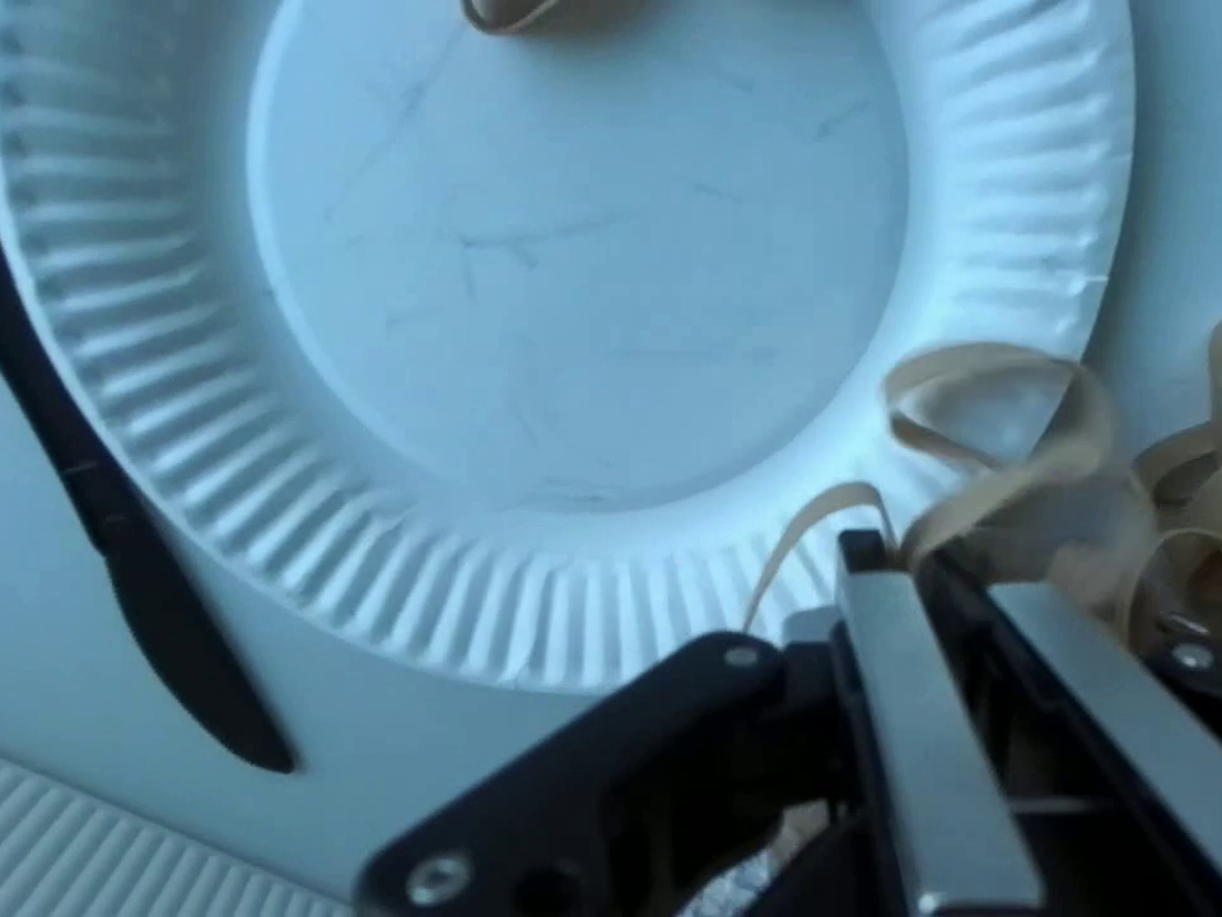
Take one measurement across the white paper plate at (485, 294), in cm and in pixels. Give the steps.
True span ≈ 22.0 cm
Opposite edges: (46, 345), (1083, 345)
Span in the image = 1083 − 46 = 1037 px
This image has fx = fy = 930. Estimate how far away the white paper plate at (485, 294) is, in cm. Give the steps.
Depth = focal length × true span / span in the image = 930 × 22.0 / 1037 = 19.7 cm
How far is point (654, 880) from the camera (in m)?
0.09
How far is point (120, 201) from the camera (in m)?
0.19
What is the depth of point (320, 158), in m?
0.20
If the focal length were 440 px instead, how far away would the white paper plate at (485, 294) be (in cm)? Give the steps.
Depth = focal length × true span / span in the image = 440 × 22.0 / 1037 = 9.3 cm
